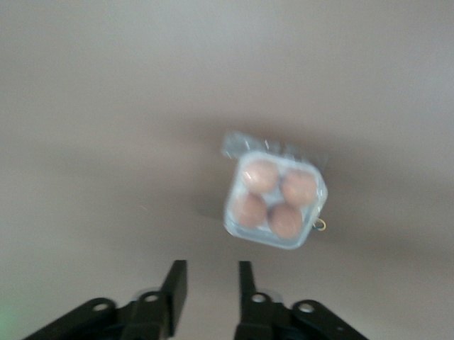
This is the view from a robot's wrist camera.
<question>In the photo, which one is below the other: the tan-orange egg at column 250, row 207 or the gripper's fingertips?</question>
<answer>the gripper's fingertips</answer>
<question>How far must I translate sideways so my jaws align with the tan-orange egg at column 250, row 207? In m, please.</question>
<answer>0.035 m to the right</answer>
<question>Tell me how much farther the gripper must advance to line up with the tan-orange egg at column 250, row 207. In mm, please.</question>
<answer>168 mm</answer>
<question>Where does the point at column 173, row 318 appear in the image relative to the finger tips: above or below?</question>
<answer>below</answer>
